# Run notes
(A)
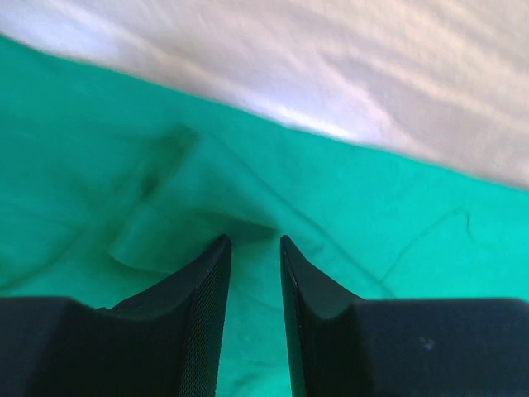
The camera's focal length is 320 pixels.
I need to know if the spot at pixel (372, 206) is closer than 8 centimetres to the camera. No.
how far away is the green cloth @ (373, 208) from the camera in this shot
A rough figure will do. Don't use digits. Nineteen centimetres.
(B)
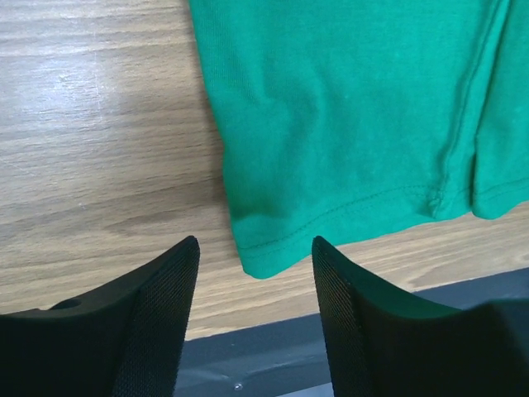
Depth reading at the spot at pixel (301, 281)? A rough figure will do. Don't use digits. Twenty-two centimetres.
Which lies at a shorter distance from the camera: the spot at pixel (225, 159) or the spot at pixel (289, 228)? The spot at pixel (225, 159).
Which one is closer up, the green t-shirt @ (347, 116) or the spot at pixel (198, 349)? The green t-shirt @ (347, 116).
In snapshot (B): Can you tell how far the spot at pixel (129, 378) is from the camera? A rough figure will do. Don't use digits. Seven centimetres.
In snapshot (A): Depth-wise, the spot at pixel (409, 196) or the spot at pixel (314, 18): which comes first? The spot at pixel (314, 18).
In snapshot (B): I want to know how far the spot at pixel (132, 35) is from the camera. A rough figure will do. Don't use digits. Eleven centimetres.
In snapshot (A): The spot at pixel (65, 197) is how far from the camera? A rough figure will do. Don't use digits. Twelve centimetres.
